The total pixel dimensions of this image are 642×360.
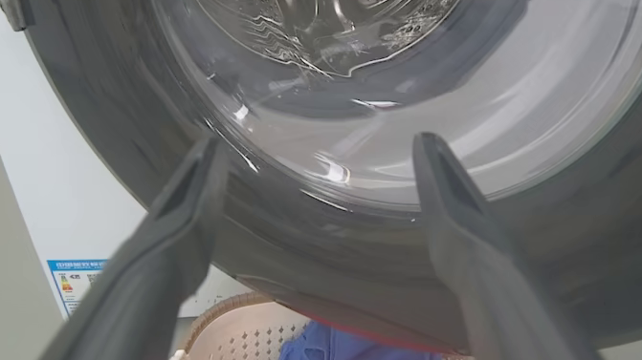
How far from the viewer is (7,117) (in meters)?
0.405

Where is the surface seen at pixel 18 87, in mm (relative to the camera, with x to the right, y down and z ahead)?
(-249, -76, 386)

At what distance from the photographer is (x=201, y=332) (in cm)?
46.9

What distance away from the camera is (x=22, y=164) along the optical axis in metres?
0.438

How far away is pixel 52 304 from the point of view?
0.654 meters

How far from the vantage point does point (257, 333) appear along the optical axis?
52.1 cm

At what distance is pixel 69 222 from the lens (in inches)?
19.32

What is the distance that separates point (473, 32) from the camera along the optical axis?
41.9 cm

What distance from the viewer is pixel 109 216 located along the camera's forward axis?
0.489 m

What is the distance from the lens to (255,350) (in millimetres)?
533
